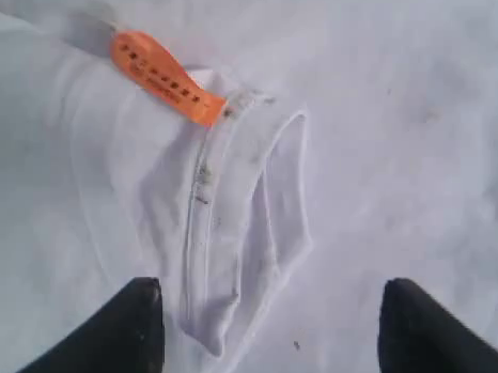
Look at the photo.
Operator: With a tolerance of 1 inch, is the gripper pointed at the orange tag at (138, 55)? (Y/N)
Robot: N
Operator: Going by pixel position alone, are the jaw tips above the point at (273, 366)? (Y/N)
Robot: Y
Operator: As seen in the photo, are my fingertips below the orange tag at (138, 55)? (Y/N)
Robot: Y
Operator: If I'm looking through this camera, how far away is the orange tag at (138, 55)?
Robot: 9.1 inches
